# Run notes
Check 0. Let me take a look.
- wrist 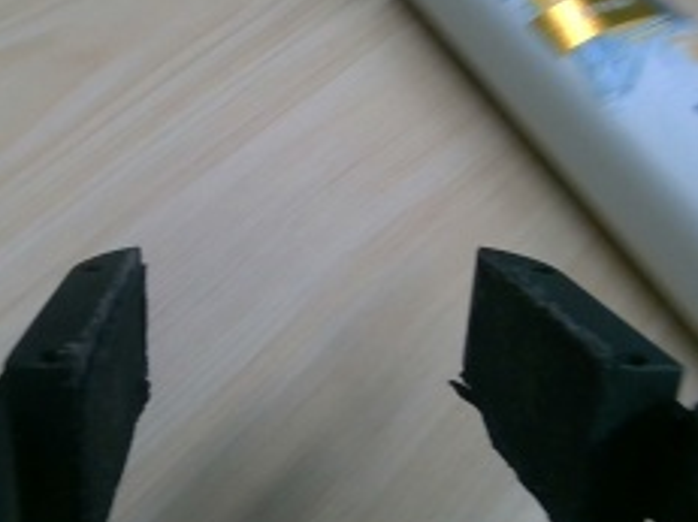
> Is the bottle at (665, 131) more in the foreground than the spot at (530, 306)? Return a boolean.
False
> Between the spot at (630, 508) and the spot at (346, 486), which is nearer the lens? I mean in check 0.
spot at (630, 508)
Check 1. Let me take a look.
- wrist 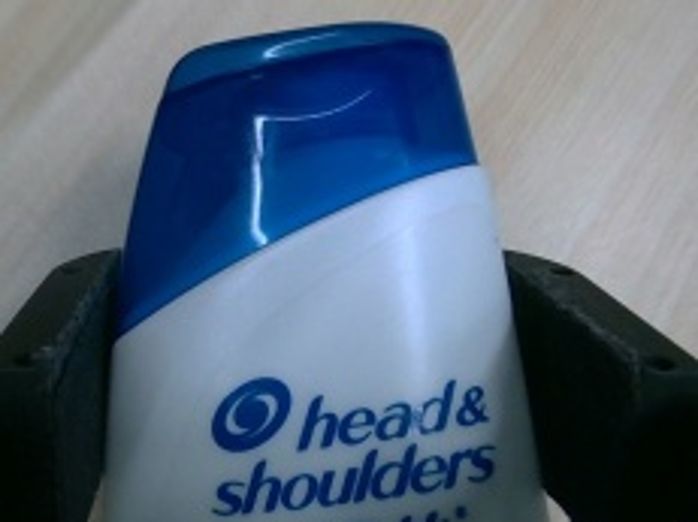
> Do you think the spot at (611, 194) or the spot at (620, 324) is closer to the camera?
spot at (620, 324)
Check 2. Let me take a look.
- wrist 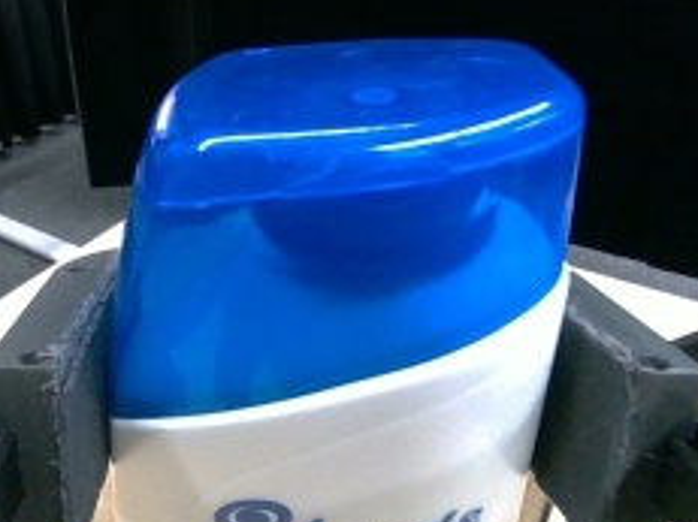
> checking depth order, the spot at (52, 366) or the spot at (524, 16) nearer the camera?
spot at (52, 366)
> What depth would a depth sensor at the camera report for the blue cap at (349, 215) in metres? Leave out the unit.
0.063
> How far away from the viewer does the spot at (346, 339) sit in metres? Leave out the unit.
0.068
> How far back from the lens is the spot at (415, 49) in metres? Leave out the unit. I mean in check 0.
0.205
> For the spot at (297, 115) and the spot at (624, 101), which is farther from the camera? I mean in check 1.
spot at (624, 101)
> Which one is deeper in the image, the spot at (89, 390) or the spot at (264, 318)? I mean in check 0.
spot at (264, 318)
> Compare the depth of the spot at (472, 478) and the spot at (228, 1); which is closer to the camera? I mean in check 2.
spot at (472, 478)
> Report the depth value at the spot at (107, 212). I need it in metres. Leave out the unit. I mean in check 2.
1.772
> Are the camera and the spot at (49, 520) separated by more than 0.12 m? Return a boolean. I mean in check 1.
False
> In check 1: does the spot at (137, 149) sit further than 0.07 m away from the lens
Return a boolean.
True
